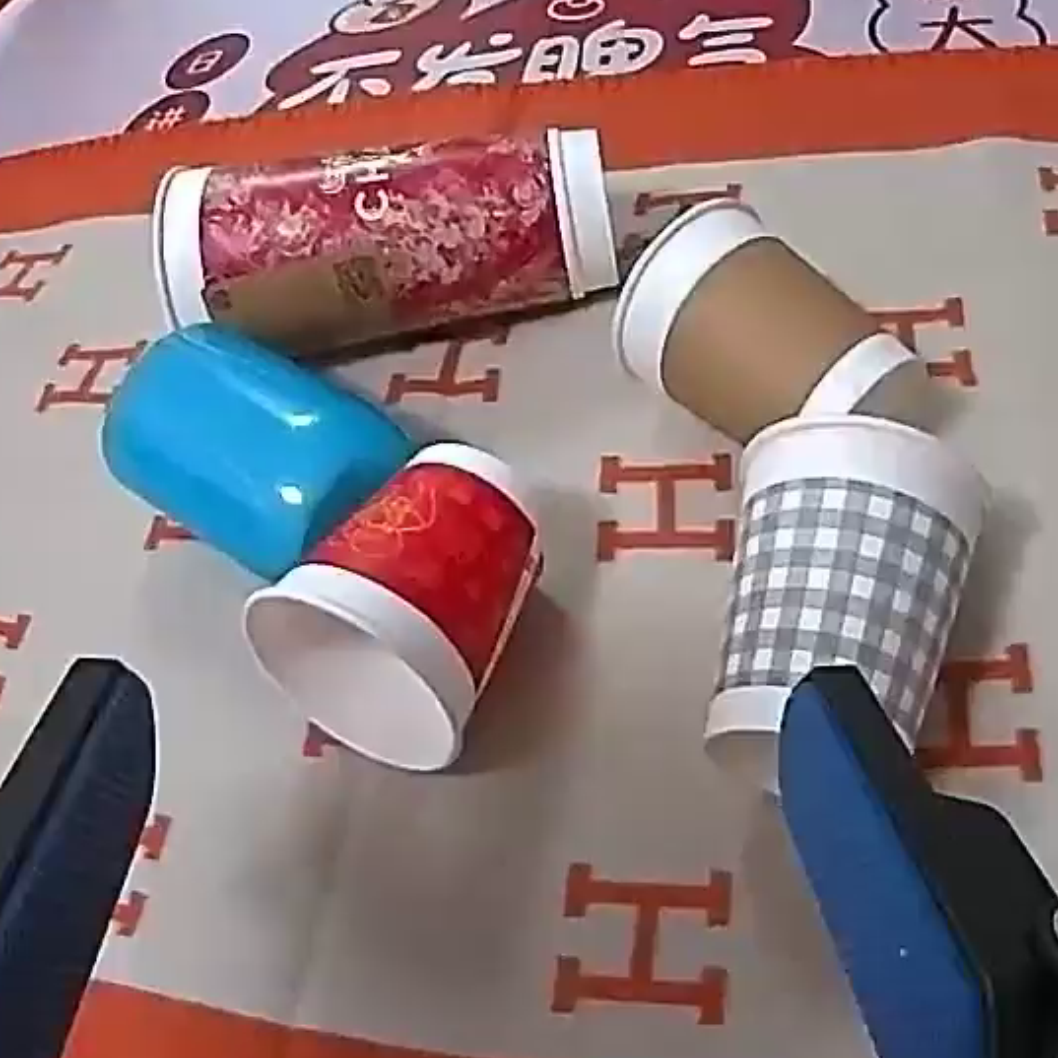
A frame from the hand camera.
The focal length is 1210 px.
1. Moving the small red paper cup located at (385, 635) toward the tall red patterned cup located at (428, 235): up or down, as seen in the picture?
Up
2. Hey, quick question: would the tall red patterned cup located at (428, 235) be narrow enough for the gripper if the fingers open to 3 cm? (Y/N)
N
3. Robot gripper fingers open to 11 cm: is the small red paper cup located at (385, 635) too wide to fit between them? (Y/N)
N
